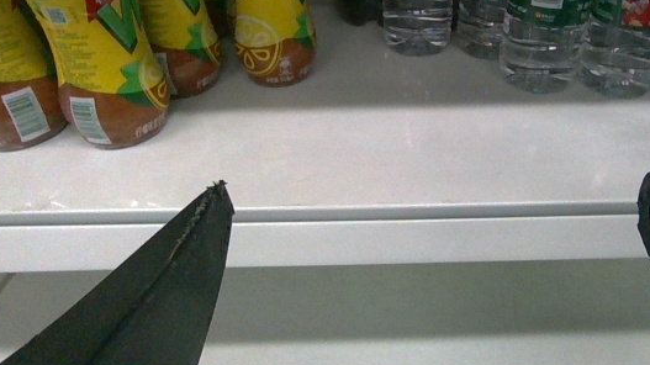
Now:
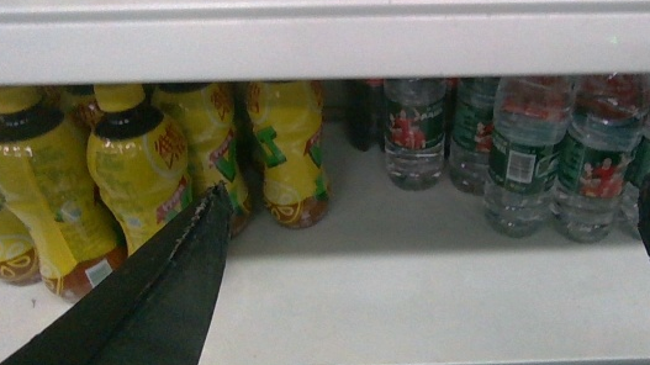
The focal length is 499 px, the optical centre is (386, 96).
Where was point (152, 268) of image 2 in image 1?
on the gripper
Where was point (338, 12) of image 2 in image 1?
out of view
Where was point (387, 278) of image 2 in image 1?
[385, 128]
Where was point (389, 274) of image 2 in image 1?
[387, 124]
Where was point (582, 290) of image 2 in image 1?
[627, 139]
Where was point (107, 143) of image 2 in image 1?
out of view
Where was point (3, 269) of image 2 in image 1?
out of view
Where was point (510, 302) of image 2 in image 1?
[538, 149]
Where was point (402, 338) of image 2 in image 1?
[404, 181]
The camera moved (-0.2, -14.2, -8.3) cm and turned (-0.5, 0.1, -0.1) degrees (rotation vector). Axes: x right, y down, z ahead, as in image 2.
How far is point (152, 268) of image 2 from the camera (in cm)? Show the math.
Match in image 1: it moves with the camera, so can't triangulate
Estimated depth ≈ 7.5 cm
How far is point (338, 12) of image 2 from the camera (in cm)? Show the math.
Match in image 1: out of view, so can't triangulate
Estimated depth ≈ 22.3 cm
